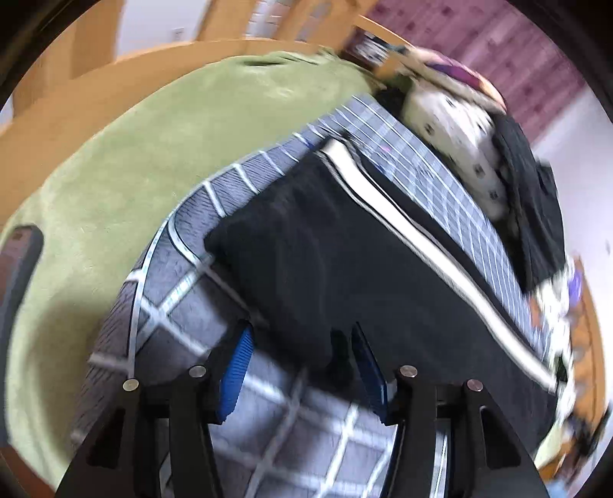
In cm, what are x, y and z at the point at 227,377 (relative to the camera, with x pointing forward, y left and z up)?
(7.5, 2.7, -4.0)

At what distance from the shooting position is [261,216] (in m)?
0.135

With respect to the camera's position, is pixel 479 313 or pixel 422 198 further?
pixel 422 198

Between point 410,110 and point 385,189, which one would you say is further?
point 410,110

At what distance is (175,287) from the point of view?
0.103 m

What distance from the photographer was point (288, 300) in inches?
4.66

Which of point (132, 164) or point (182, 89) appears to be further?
point (182, 89)

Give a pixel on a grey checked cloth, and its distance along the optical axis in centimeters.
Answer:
[180, 299], 10.2 centimeters

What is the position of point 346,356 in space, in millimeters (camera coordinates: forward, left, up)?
(127, -25, -52)

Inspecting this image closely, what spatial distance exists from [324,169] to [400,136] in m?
0.291

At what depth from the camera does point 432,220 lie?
257 mm

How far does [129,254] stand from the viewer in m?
0.109

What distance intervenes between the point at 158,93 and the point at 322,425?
320 millimetres

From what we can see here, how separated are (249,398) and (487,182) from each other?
2.242 ft

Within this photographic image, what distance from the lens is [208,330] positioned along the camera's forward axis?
10.4 centimetres

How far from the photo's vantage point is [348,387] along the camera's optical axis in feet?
0.414

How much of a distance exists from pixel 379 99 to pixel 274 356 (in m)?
0.751

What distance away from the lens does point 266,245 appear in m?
0.124
